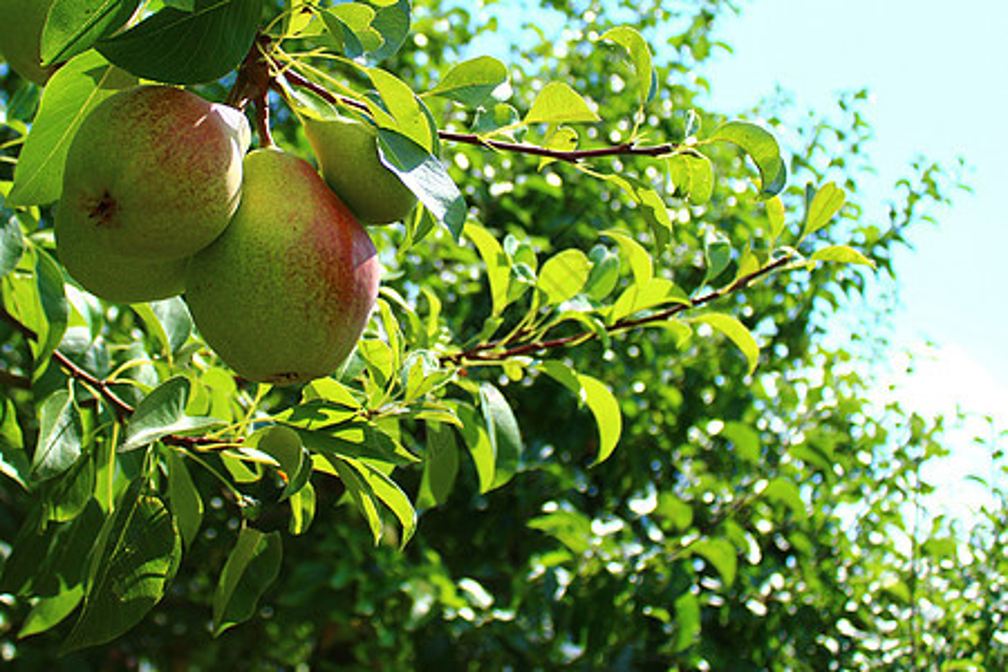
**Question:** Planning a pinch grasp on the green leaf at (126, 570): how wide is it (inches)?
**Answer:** approximately 1.3 in

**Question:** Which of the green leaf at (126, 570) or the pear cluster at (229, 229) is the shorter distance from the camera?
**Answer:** the pear cluster

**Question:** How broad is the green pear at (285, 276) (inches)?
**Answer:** approximately 2.7 in

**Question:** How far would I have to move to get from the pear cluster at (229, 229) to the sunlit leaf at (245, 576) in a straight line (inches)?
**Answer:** approximately 9.6 in

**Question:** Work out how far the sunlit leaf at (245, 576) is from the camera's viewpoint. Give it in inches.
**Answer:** approximately 27.9 in

